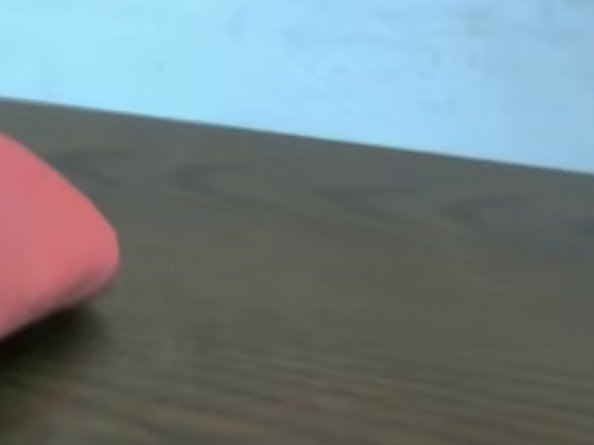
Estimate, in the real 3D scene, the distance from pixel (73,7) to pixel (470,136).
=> 347 mm
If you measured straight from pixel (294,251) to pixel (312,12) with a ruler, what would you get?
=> 214 mm
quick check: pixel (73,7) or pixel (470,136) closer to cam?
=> pixel (73,7)
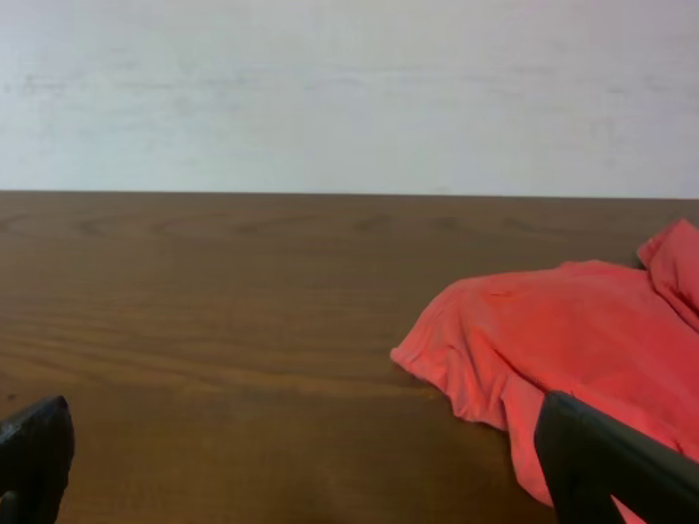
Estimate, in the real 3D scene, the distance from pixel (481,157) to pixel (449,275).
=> 207 mm
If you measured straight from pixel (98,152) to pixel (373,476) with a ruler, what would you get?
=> 544 mm
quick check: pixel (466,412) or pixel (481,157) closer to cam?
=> pixel (466,412)
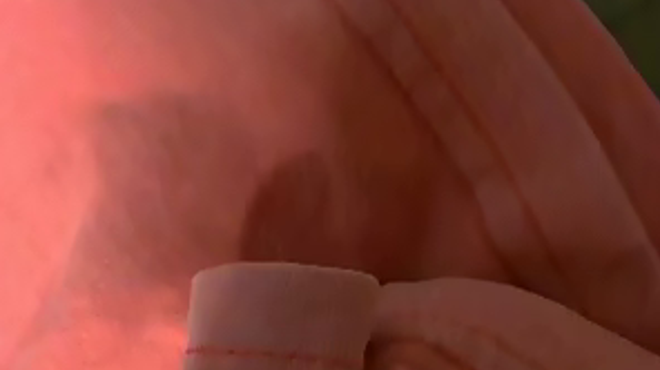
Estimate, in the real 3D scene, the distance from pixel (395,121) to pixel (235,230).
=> 33 mm
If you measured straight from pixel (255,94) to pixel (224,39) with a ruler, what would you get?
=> 12 mm
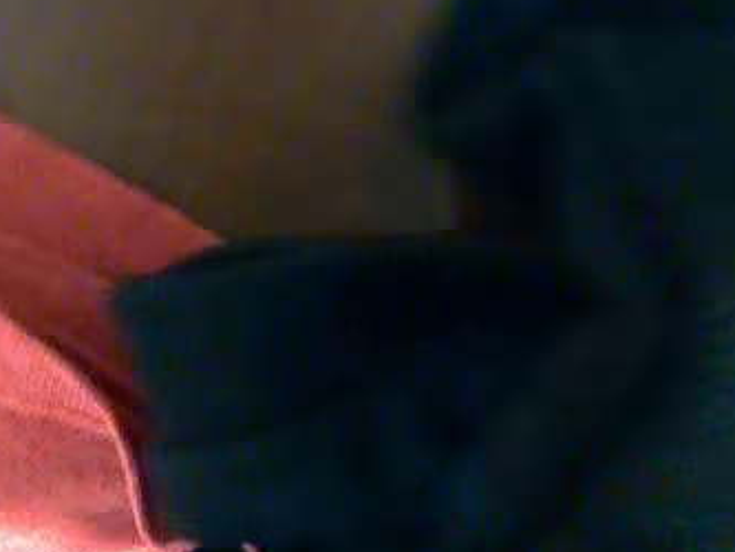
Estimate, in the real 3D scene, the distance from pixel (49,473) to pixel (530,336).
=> 62 mm
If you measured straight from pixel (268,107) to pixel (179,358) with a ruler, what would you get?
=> 31 mm
